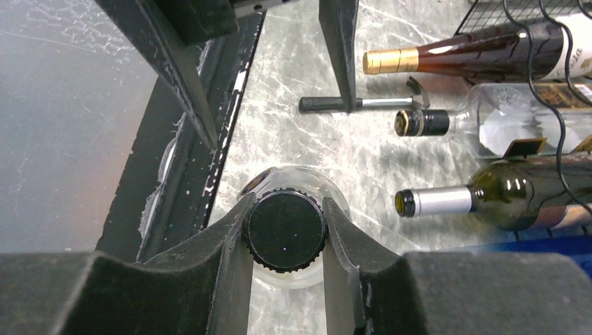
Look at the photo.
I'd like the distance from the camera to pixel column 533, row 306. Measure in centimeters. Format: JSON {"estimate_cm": 3.0}
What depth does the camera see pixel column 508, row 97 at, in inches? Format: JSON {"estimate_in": 12.4}
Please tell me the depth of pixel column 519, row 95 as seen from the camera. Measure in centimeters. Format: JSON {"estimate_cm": 31.6}
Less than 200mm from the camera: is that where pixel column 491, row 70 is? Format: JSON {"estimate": false}
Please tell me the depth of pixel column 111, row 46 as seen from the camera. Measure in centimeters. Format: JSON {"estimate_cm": 43.3}
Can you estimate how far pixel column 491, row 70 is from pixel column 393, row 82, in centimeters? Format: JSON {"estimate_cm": 11.6}
